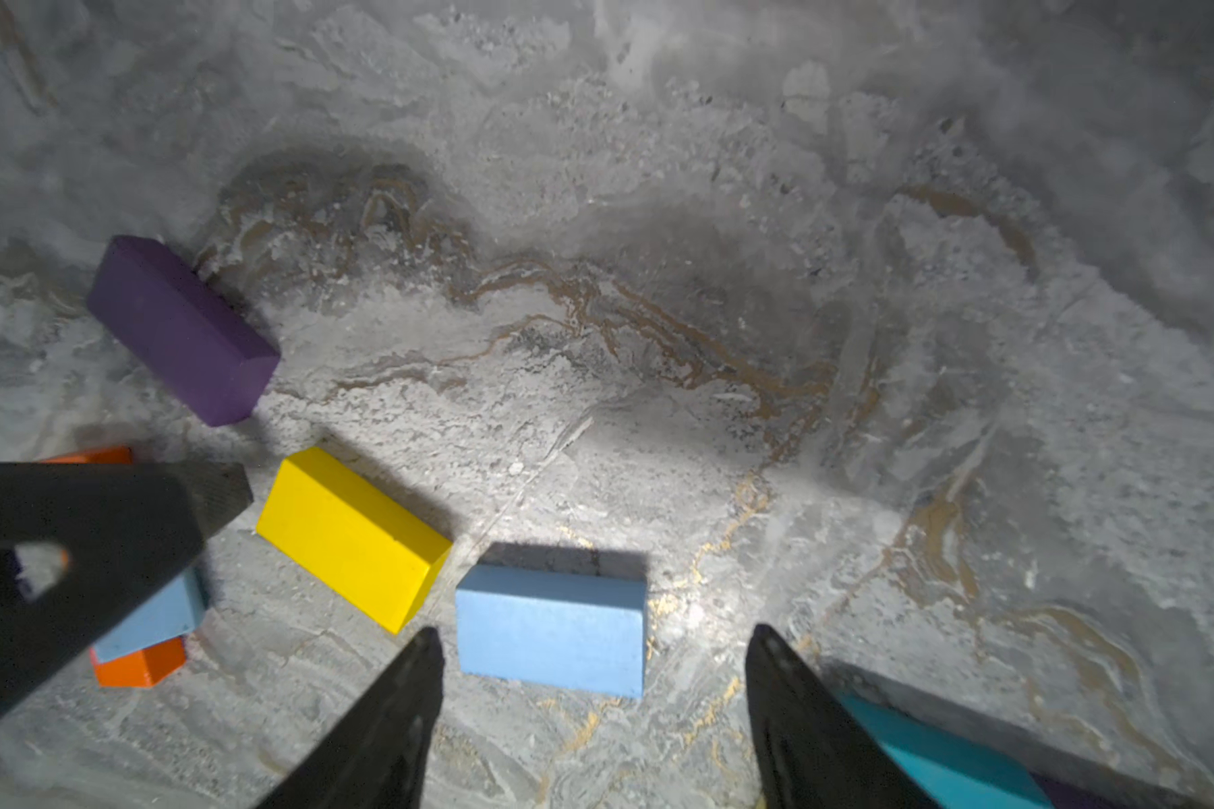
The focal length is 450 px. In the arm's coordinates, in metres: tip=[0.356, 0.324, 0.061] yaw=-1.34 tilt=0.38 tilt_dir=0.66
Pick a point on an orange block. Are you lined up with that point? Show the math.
Orange block: at (139, 669)
Where the gripper would land: (630, 546)
Offset right in the picture ≈ -0.190 m
Offset up in the picture ≈ -0.059 m
Picture right, in the arm's axes = (cos(yaw), sin(yaw)) = (cos(-1.34), sin(-1.34)) = (0.229, -0.973)
Picture up, in the arm's axes = (-sin(yaw), cos(yaw)) = (0.973, 0.229)
Move = offset right × picture right + offset up × picture up = -0.190 × (0.229, -0.973) + (-0.059) × (0.973, 0.229) = (-0.101, 0.171) m
New position = tip + move = (0.356, 0.324) + (-0.101, 0.171) = (0.255, 0.495) m
Length of the move = √((-0.101)² + 0.171²) = 0.199 m
Lined up (within 0.02 m)? 0.199 ≥ 0.02, so no
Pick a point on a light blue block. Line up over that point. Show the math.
Light blue block: at (544, 627)
Where the gripper would land: (630, 546)
Offset right in the picture ≈ -0.024 m
Offset up in the picture ≈ -0.020 m
Picture right, in the arm's axes = (cos(yaw), sin(yaw)) = (cos(-1.34), sin(-1.34)) = (0.229, -0.973)
Picture up, in the arm's axes = (-sin(yaw), cos(yaw)) = (0.973, 0.229)
Move = offset right × picture right + offset up × picture up = -0.024 × (0.229, -0.973) + (-0.020) × (0.973, 0.229) = (-0.025, 0.019) m
New position = tip + move = (0.356, 0.324) + (-0.025, 0.019) = (0.331, 0.343) m
Length of the move = √((-0.025)² + 0.019²) = 0.031 m
Lined up to begin with (within 0.02 m)? 0.031 ≥ 0.02, so no
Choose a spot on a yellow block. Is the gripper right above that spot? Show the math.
Yellow block: at (328, 518)
Where the gripper would land: (630, 546)
Offset right in the picture ≈ -0.096 m
Offset up in the picture ≈ 0.007 m
Picture right, in the arm's axes = (cos(yaw), sin(yaw)) = (cos(-1.34), sin(-1.34)) = (0.229, -0.973)
Picture up, in the arm's axes = (-sin(yaw), cos(yaw)) = (0.973, 0.229)
Move = offset right × picture right + offset up × picture up = -0.096 × (0.229, -0.973) + 0.007 × (0.973, 0.229) = (-0.015, 0.095) m
New position = tip + move = (0.356, 0.324) + (-0.015, 0.095) = (0.341, 0.419) m
Length of the move = √((-0.015)² + 0.095²) = 0.096 m
Lined up (within 0.02 m)? 0.096 ≥ 0.02, so no
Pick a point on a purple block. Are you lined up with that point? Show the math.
Purple block: at (162, 313)
Where the gripper would land: (630, 546)
Offset right in the picture ≈ -0.151 m
Offset up in the picture ≈ 0.068 m
Picture right, in the arm's axes = (cos(yaw), sin(yaw)) = (cos(-1.34), sin(-1.34)) = (0.229, -0.973)
Picture up, in the arm's axes = (-sin(yaw), cos(yaw)) = (0.973, 0.229)
Move = offset right × picture right + offset up × picture up = -0.151 × (0.229, -0.973) + 0.068 × (0.973, 0.229) = (0.032, 0.162) m
New position = tip + move = (0.356, 0.324) + (0.032, 0.162) = (0.388, 0.486) m
Length of the move = √(0.032² + 0.162²) = 0.165 m
Lined up (within 0.02 m)? 0.165 ≥ 0.02, so no
